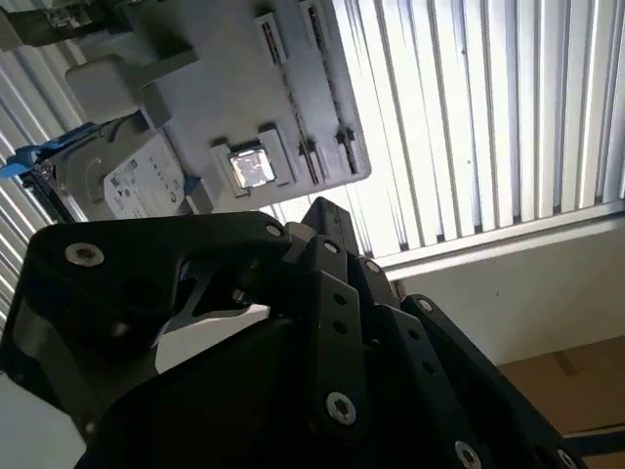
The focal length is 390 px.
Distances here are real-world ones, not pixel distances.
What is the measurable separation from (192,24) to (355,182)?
19.4 centimetres

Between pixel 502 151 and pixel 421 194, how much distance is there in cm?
8.3

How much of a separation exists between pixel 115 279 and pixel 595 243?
507 mm

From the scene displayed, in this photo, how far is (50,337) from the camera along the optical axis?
2.67 inches

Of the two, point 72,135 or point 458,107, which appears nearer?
point 72,135

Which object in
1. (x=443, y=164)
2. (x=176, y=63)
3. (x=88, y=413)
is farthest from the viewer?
(x=443, y=164)

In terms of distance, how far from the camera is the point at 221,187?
0.373 metres

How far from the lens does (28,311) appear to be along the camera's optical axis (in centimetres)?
6.9

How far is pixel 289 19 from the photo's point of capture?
297mm

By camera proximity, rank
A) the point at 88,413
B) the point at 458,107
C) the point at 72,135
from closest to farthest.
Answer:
the point at 88,413 < the point at 72,135 < the point at 458,107

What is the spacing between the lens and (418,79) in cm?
32.8

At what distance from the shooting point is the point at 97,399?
62 mm

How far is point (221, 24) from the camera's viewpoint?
30.0cm

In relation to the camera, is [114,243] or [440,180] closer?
[114,243]

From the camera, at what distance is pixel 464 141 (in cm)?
35.6

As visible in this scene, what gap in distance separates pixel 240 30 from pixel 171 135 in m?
0.110

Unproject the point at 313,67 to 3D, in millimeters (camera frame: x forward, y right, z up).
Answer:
(316, 2, 136)

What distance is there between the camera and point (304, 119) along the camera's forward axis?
0.338 meters

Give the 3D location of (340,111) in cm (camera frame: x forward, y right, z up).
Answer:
(33.4, 2.5, 10.6)

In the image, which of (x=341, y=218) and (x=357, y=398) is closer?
(x=357, y=398)

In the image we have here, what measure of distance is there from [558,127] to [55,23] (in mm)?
400

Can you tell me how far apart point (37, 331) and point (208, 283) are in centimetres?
3.8

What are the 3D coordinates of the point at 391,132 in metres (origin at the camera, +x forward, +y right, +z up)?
(0.352, 0.072, 0.093)
